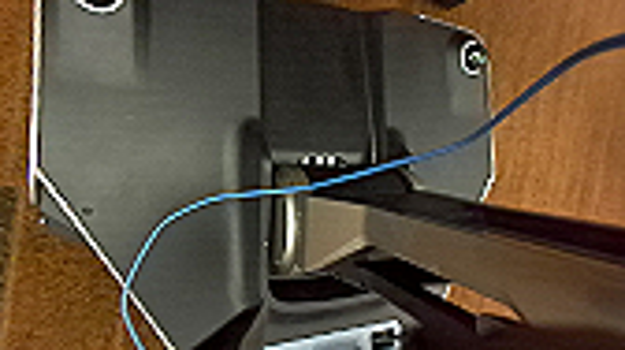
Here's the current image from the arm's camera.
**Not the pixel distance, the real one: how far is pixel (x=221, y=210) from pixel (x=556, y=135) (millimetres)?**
1218 mm.

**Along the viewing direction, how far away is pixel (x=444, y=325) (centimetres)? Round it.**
20 cm.

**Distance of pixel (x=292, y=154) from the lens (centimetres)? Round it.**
46 cm.

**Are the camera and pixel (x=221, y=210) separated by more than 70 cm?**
No.

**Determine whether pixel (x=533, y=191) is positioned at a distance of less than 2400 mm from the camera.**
Yes.

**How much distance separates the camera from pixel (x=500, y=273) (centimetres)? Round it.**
16 cm.

